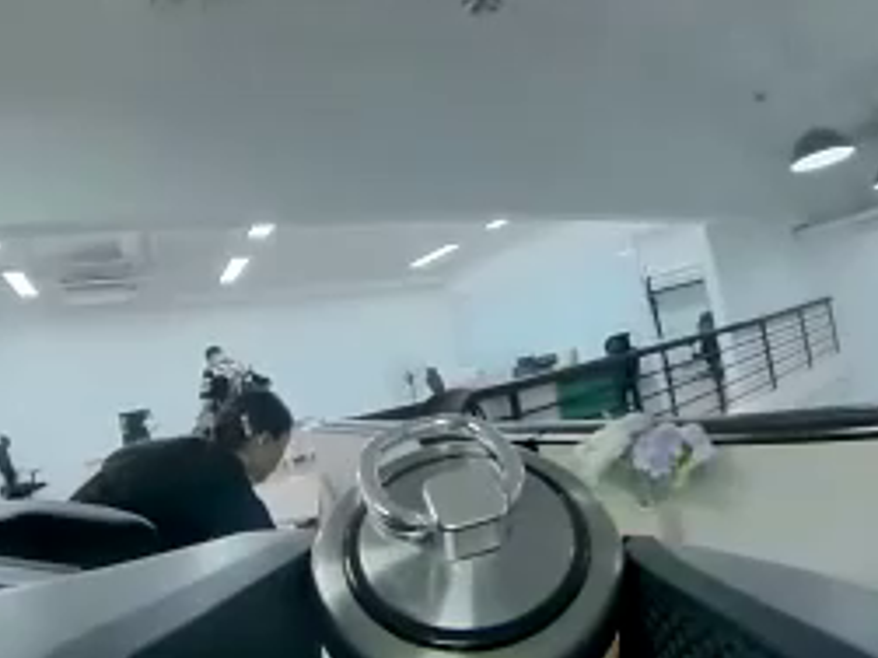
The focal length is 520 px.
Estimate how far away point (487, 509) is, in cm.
8.8
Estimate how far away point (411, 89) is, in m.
3.208
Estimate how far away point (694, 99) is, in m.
4.596
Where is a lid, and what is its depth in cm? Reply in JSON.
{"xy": [466, 551], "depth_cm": 8.7}
